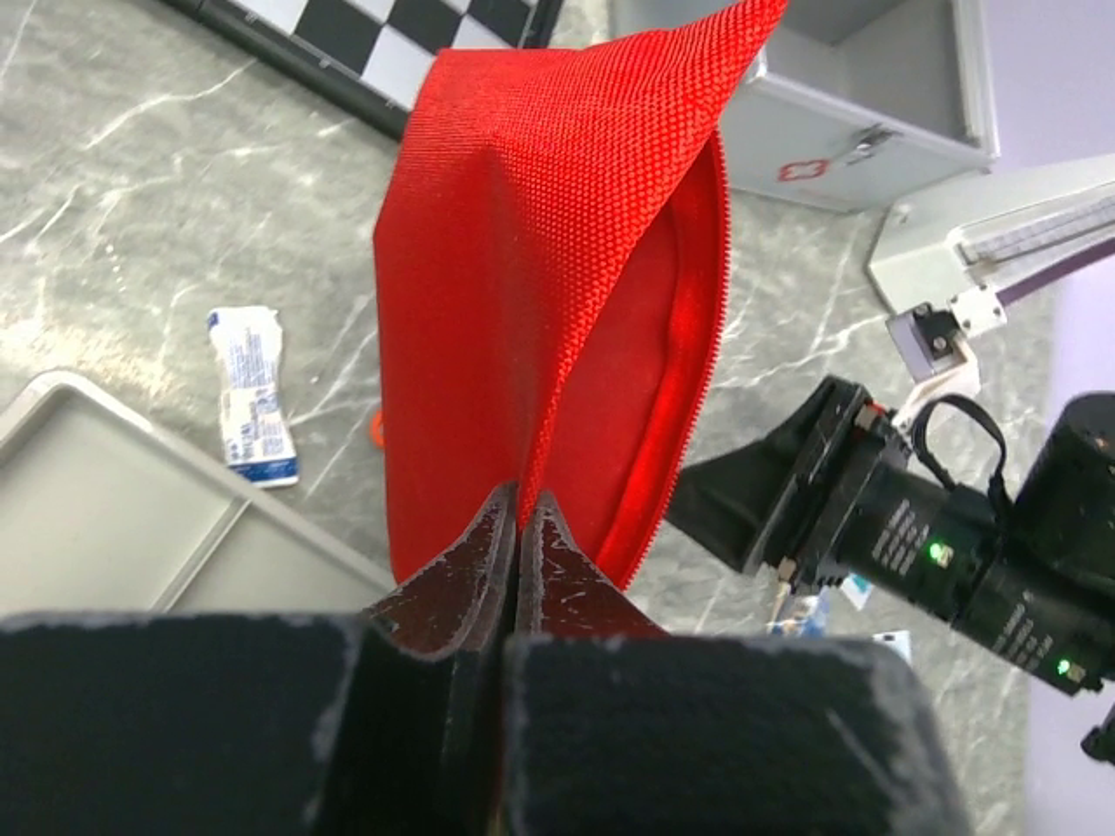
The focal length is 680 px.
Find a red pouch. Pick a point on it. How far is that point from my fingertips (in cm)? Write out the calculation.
Where the fingertips would meet: pixel (527, 503), depth ~ 14.9 cm
Red pouch: pixel (551, 230), depth ~ 11.8 cm
Ahead = object depth - fingertip depth = 11.8 - 14.9 = -3.1 cm
Right of the fingertips ~ 0.5 cm
Down from the fingertips ~ -5.1 cm
Total distance = sqrt(ahead**2 + right**2 + down**2) = sqrt((-3.1)**2 + 0.5**2 + (-5.1)**2) = 6.0 cm
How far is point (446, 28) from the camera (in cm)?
36.5
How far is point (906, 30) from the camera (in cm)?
53.0
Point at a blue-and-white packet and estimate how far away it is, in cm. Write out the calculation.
Location: (246, 335)
Edges: (220, 401), (277, 394)
Size in pixels = sqrt((277 - 220)**2 + (401 - 394)**2) = 57 px
Actual size ~ 2.5 cm
Distance from the camera = focal length * actual size / size in pixels = 680 * 2.5 / 57 = 29.8 cm
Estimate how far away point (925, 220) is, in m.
0.568
